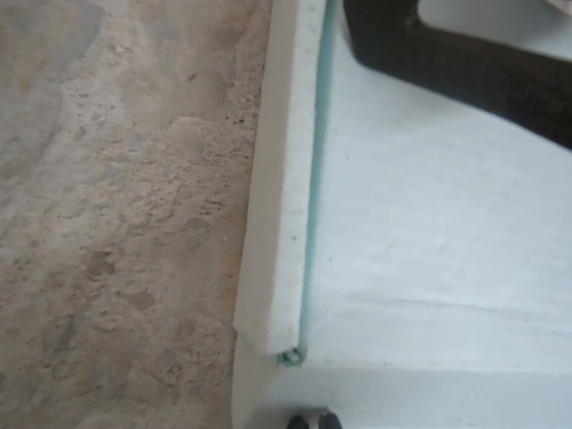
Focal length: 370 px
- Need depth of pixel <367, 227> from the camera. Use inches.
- 3.1 in
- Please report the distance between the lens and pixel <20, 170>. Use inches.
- 3.7 in
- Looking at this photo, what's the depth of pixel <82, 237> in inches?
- 3.8 in
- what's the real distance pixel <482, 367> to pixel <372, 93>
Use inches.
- 2.6 in
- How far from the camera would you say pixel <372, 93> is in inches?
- 3.3 in
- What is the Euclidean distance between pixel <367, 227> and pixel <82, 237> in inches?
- 2.8 in
